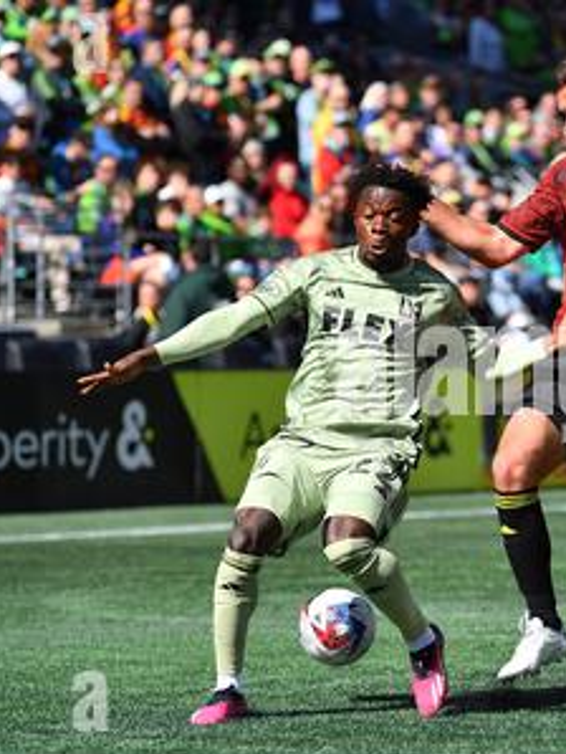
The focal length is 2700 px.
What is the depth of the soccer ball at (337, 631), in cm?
993.0
